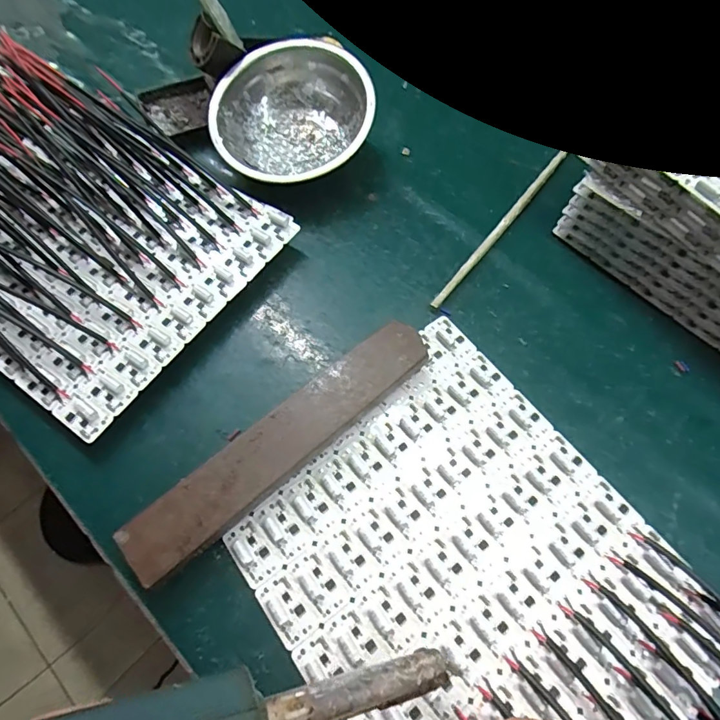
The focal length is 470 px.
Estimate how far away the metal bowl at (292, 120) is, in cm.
39.4
